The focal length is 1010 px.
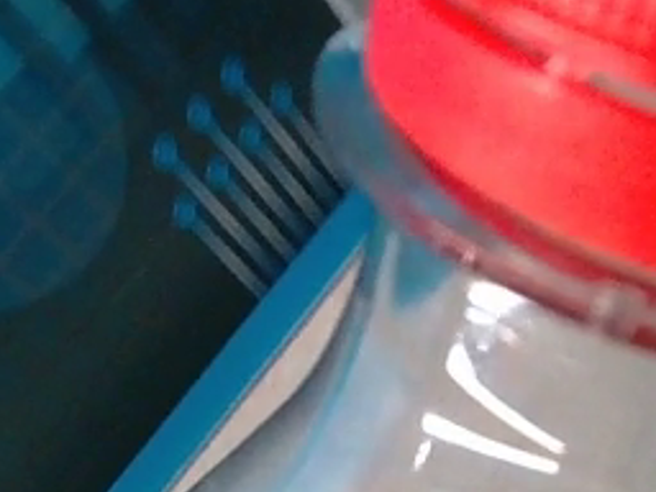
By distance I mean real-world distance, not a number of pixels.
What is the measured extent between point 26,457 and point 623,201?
0.681 metres

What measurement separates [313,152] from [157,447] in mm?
249

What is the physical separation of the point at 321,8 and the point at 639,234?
721 mm

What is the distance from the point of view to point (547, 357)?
0.228 feet

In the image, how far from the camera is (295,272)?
2.537 feet

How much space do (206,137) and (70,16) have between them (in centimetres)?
11.8

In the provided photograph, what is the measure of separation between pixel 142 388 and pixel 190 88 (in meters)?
0.212

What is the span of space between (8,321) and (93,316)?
0.056 metres

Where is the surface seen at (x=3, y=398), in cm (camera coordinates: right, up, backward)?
(-21.1, -10.1, -67.2)

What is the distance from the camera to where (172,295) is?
0.731m

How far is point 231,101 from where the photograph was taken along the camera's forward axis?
2.402ft

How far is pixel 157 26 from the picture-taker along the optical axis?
2.271 feet

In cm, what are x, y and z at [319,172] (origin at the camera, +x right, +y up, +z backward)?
(-0.5, 5.4, -78.6)

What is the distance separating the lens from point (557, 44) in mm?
61

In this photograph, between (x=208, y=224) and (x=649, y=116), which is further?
(x=208, y=224)

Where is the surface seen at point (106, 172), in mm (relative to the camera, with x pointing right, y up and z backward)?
(-143, 45, -687)

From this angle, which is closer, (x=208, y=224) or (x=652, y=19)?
(x=652, y=19)

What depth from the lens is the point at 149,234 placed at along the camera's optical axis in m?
0.712

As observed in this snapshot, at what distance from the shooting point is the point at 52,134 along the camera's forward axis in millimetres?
662

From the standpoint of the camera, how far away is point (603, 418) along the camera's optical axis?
0.069m
